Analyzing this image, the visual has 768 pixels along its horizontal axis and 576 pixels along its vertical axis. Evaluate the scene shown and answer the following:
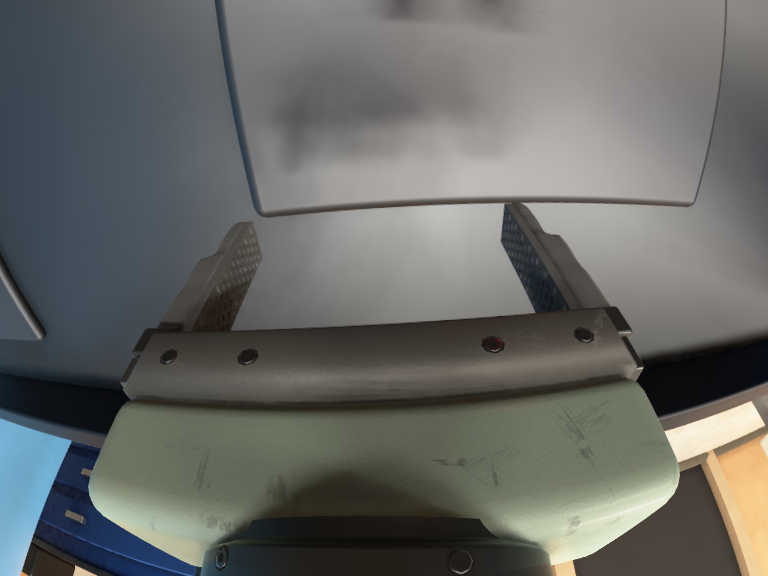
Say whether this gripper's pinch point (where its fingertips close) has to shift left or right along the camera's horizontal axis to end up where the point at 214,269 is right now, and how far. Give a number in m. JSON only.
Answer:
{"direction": "left", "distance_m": 0.059}

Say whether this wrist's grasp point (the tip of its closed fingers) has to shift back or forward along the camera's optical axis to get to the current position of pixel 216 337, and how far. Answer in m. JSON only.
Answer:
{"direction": "back", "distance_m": 0.083}

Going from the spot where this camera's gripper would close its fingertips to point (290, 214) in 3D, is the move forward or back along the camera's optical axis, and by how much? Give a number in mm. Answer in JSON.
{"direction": "forward", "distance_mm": 58}

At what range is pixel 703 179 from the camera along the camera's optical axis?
20.9 centimetres

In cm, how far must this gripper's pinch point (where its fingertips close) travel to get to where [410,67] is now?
8.8

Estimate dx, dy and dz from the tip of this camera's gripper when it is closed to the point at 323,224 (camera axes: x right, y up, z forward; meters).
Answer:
(-0.038, 0.016, 0.079)

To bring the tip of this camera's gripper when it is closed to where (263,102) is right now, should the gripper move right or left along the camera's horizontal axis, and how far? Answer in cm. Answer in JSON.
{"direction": "left", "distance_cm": 6.2}

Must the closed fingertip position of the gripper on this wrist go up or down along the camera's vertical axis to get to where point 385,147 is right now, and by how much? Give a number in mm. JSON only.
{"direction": "up", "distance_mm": 51}

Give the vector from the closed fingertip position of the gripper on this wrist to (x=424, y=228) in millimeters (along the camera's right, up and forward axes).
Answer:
(29, 14, 82)

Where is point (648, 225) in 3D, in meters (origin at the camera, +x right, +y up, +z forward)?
(0.207, 0.049, 0.237)

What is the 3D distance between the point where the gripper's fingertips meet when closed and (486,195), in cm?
8.4

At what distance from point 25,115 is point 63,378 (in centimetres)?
36.0

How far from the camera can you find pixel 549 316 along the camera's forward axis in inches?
3.01

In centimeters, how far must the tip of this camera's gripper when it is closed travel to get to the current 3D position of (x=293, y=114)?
8.3

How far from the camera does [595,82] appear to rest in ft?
0.537

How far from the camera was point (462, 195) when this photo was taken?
21.0 cm

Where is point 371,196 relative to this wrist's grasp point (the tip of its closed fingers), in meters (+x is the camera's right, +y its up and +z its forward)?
(-0.005, 0.027, 0.049)

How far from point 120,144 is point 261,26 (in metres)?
0.132

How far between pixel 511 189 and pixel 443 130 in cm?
5.5

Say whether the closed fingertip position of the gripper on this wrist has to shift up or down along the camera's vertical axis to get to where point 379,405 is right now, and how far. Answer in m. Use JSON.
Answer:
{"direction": "down", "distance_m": 0.046}
